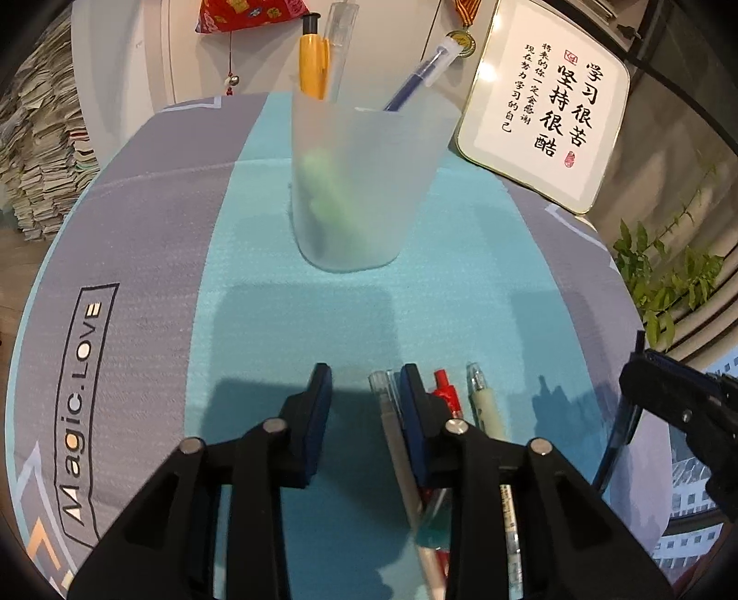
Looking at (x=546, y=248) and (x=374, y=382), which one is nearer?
(x=374, y=382)

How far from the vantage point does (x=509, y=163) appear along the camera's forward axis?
9.92 inches

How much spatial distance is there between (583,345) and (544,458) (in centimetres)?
15.7

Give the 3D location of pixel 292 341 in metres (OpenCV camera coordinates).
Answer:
(-0.038, 0.019, 0.133)

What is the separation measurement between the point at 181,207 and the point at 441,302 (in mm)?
189

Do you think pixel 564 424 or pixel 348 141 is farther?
pixel 564 424

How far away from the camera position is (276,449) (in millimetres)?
71

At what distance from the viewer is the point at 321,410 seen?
9.8 cm

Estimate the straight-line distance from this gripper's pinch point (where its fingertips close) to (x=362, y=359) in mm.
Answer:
9

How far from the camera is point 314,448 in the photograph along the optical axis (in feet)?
0.265

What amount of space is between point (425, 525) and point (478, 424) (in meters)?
0.058

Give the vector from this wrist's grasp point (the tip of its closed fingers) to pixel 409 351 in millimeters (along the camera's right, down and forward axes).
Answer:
(20, -9, 11)

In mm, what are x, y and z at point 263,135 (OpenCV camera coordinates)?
(-103, -158, 222)

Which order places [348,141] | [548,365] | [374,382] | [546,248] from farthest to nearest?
[546,248] > [548,365] > [374,382] > [348,141]

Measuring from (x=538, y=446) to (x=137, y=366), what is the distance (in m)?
0.174

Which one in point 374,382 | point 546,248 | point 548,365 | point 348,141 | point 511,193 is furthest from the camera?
point 511,193

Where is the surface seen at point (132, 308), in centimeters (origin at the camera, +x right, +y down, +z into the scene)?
(-13.6, 0.4, 11.9)

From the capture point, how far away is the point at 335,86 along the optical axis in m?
0.105

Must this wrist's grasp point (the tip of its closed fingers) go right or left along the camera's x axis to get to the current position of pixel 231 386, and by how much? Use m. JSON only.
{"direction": "left", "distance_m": 0.064}

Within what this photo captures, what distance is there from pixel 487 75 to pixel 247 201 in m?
0.265

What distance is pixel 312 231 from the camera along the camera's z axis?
137mm

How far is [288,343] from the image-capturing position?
0.132 meters

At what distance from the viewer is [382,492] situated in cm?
10.4

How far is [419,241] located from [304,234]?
78mm

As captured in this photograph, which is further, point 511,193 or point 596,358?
point 511,193

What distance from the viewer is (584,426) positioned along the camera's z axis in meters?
0.134

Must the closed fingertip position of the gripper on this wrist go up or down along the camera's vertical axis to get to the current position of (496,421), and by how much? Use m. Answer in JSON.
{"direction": "down", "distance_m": 0.024}
